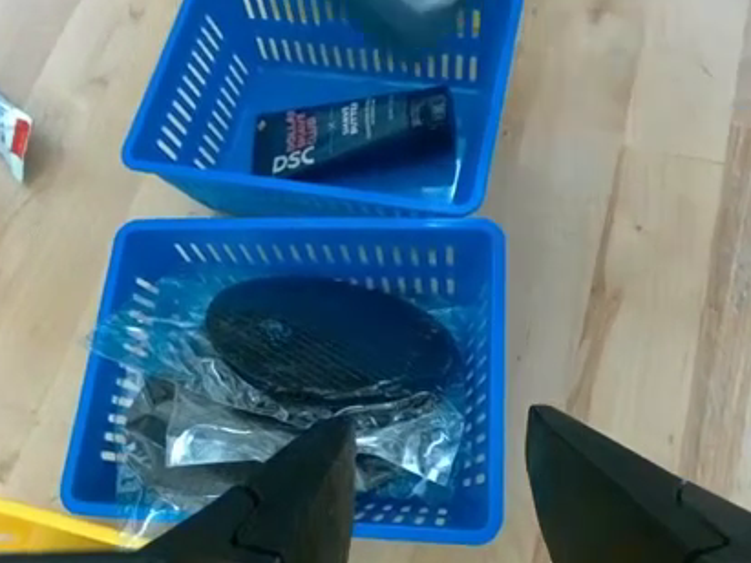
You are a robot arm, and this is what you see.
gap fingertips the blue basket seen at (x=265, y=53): 0.269 m
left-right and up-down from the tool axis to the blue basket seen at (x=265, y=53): left 0.073 m; up 0.084 m
